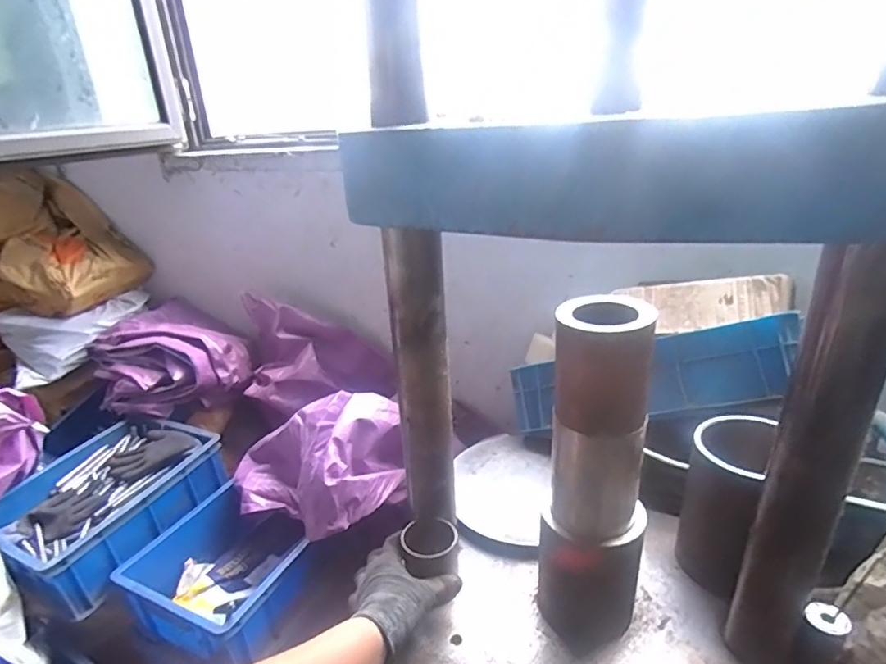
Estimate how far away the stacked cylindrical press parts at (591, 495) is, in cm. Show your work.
Edge pixels: (604, 294), (581, 654)
True span ≈ 38.5 cm
Span in the image = sqrt((604 - 581)^2 + (654 - 294)^2) = 361 px
Focal length ≈ 550 px
Distance = focal length * true span / span in the image = 550 * 38.5 / 361 = 58.7 cm
